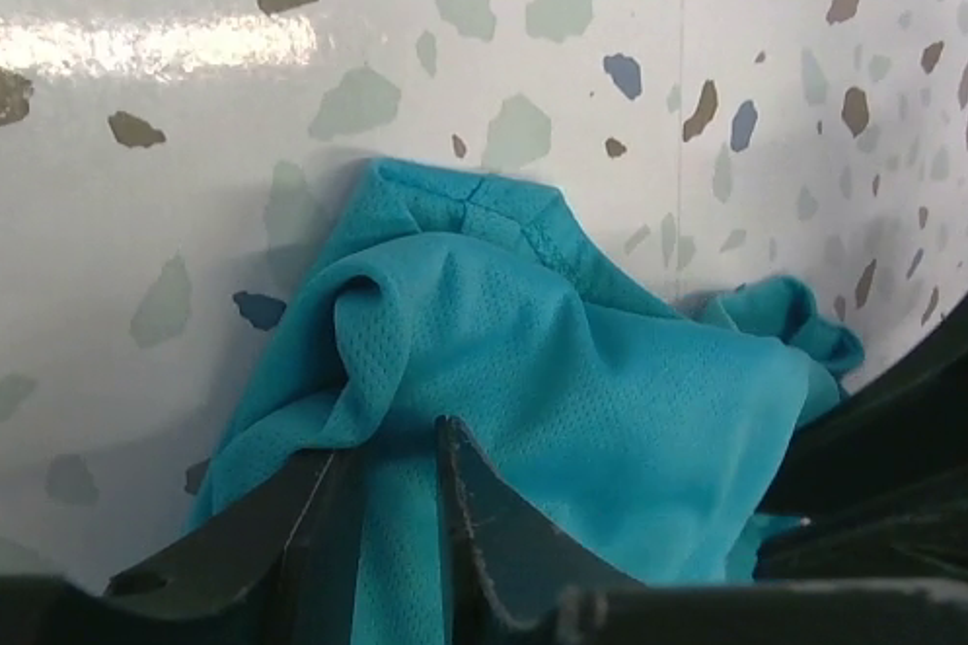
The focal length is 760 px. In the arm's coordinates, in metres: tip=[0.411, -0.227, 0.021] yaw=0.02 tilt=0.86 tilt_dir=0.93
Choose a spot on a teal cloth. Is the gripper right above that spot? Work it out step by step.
Teal cloth: at (458, 297)
Spot straight below the gripper: (397, 429)
Offset right in the picture ≈ 0.010 m
Offset up in the picture ≈ 0.027 m
Picture right, in the arm's axes = (cos(yaw), sin(yaw)) = (cos(0.02), sin(0.02)) = (1.000, 0.020)
Picture up, in the arm's axes = (-sin(yaw), cos(yaw)) = (-0.020, 1.000)
Move = offset right × picture right + offset up × picture up = 0.010 × (1.000, 0.020) + 0.027 × (-0.020, 1.000) = (0.009, 0.027) m
New position = tip + move = (0.411, -0.227) + (0.009, 0.027) = (0.420, -0.200) m
Distance to move = √(0.009² + 0.027²) = 0.028 m
Lined up (within 0.02 m)? 0.028 ≥ 0.02, so no
